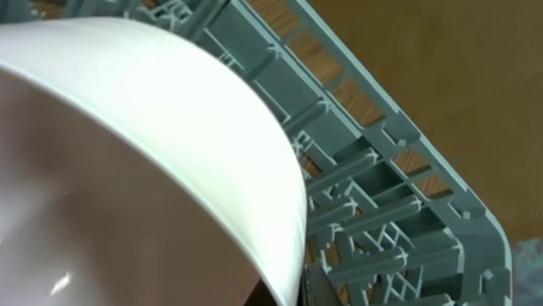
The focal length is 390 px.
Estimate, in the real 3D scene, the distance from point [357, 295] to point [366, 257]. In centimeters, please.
5.2 cm

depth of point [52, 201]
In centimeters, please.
14.6 cm

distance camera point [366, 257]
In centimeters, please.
28.1 cm

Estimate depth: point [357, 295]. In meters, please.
0.314 m

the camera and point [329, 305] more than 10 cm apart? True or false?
false

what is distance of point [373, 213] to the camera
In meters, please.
0.327 m

